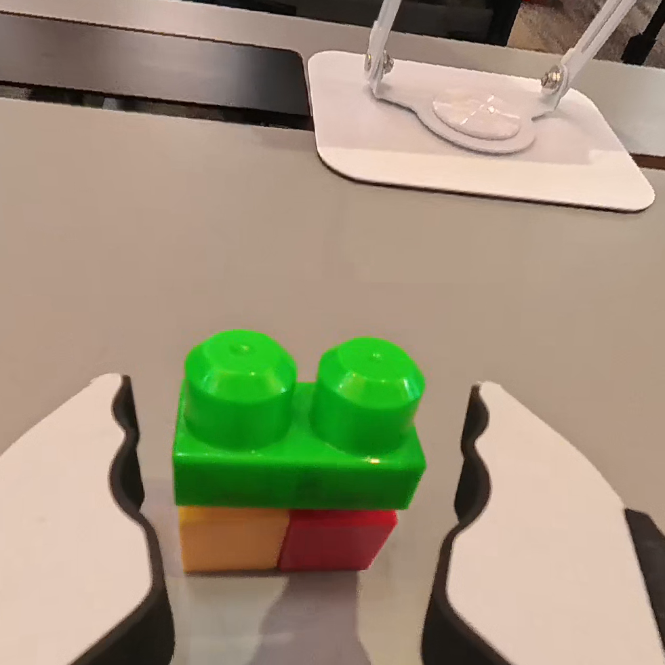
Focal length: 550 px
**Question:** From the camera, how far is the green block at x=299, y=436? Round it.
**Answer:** 0.13 m

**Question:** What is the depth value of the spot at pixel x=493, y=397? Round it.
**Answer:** 0.12 m

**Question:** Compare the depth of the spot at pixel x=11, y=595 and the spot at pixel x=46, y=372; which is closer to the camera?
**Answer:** The spot at pixel x=11, y=595

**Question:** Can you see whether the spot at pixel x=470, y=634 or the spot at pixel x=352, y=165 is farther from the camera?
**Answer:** The spot at pixel x=352, y=165

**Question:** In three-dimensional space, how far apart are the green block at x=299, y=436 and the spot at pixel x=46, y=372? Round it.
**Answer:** 0.13 m

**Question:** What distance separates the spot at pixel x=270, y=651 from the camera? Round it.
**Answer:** 0.15 m

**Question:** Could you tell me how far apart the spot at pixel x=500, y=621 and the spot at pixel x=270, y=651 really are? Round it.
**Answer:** 0.12 m

